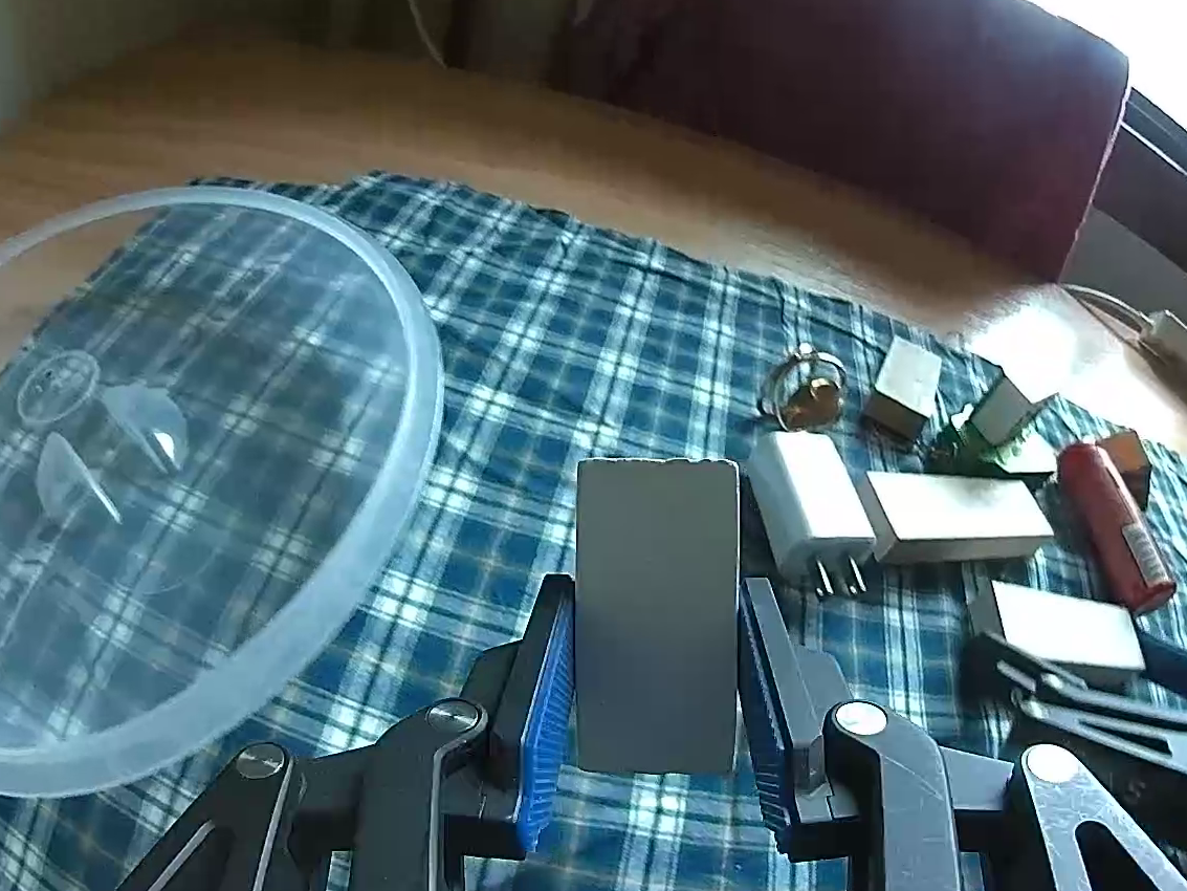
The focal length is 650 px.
**Depth to the grey-white flat block located at [657, 524], please. [inches] No need to be exact. Number only.**
4

**What's the length of the vector from the grey-white flat block located at [657, 524] to the checked cloth located at [610, 356]? [inches] No need to be exact. Number only.**
6

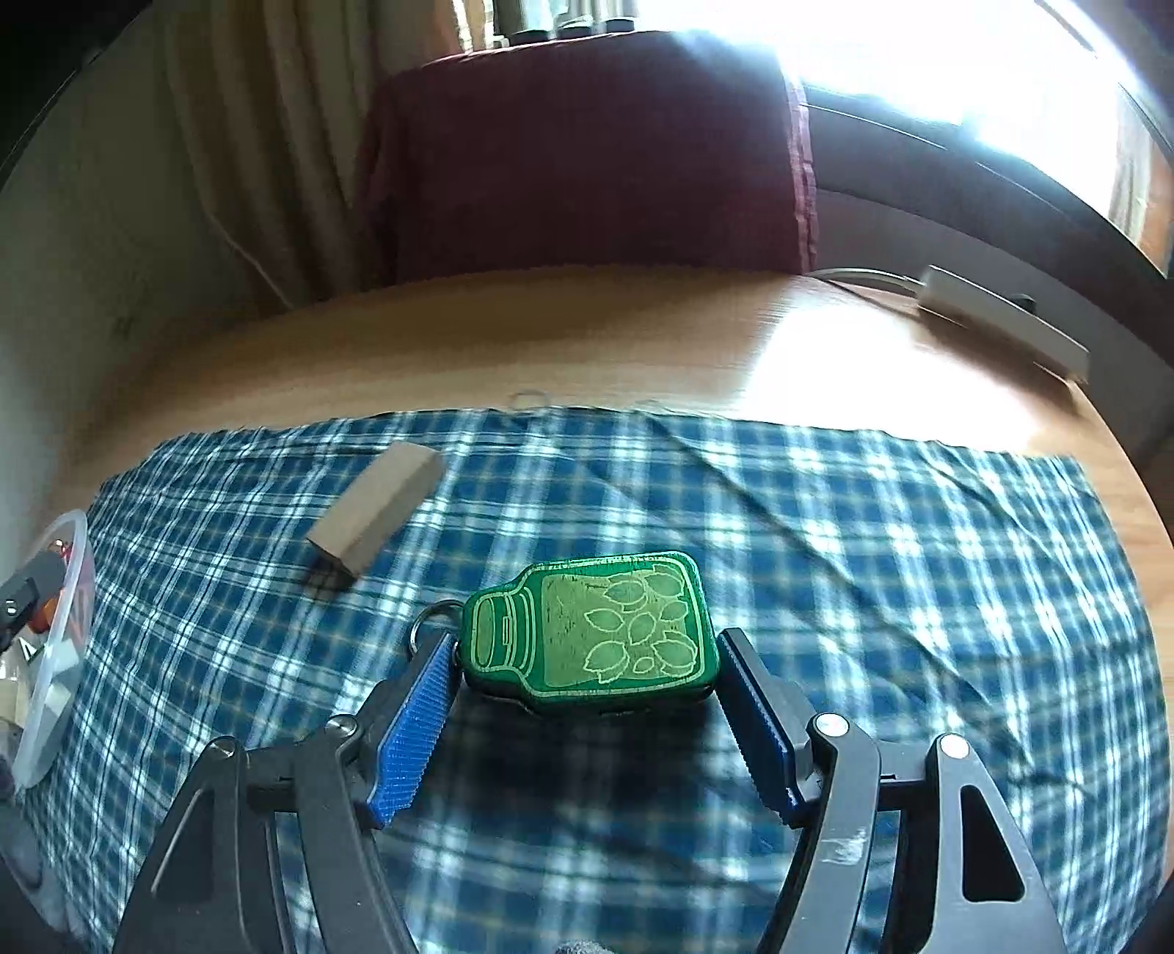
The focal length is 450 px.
**Depth to the blue plaid cloth located at [881, 551], please. [inches] No need to be exact. Number only.**
5

**What's the length of the vector from the green jar-shaped tin located at [613, 632] to the blue plaid cloth located at [881, 551]? [inches] No need to be exact. Number only.**
4

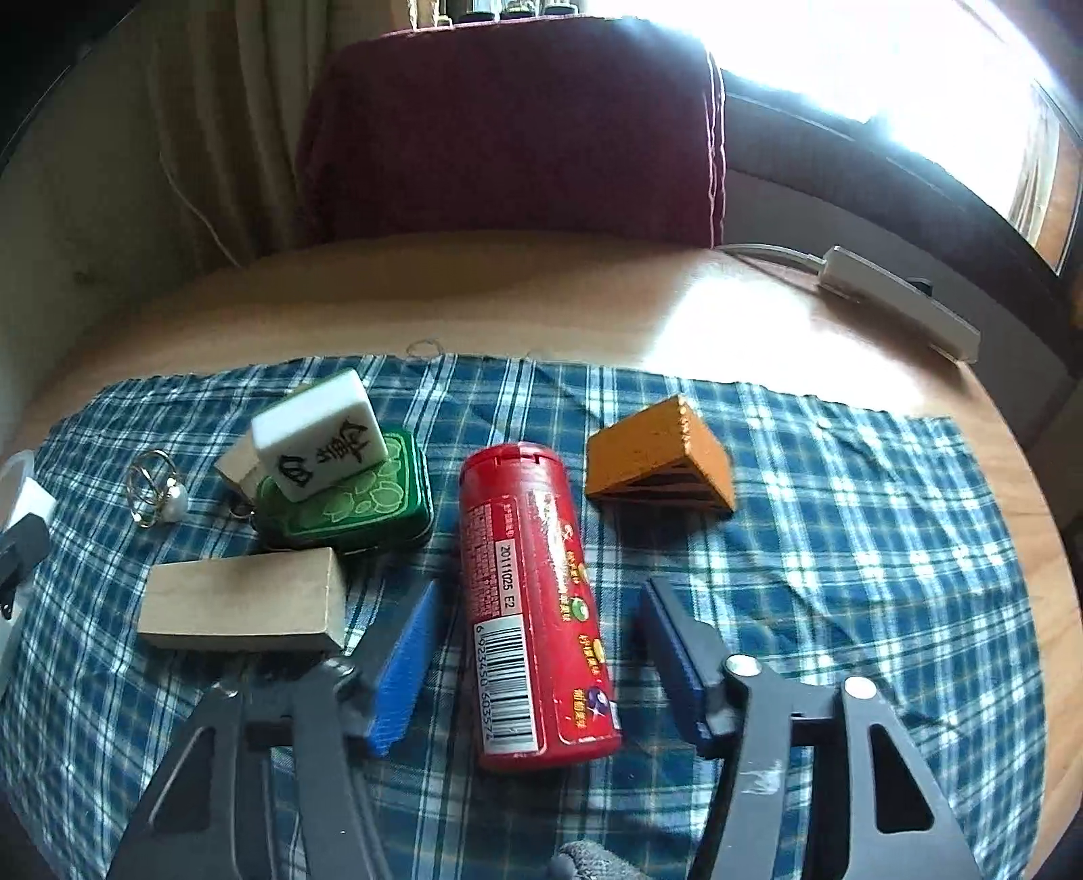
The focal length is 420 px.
**Depth to the round wooden table located at [609, 317], please. [inches] No need to be exact. Number only.**
9

**What's the length of the vector from the round wooden table located at [609, 317] to the blue checked cloth located at [845, 541]? [inches] No need to be exact. Number only.**
7

